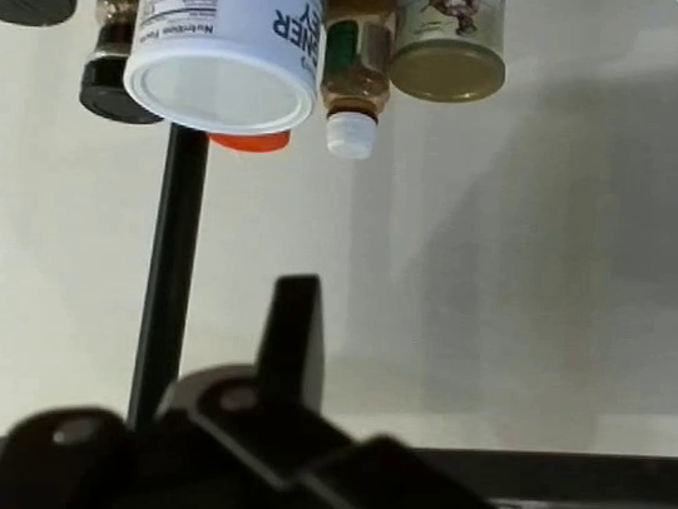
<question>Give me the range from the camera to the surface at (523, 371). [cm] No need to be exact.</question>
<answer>65</answer>
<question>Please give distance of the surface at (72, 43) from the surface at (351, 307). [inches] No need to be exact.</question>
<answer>19</answer>
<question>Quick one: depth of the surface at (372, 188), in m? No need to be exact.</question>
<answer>0.75</answer>
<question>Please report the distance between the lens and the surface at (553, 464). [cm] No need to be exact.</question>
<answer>23</answer>
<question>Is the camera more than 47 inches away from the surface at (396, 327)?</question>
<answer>No.</answer>
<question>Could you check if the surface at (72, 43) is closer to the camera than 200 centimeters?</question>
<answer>Yes.</answer>
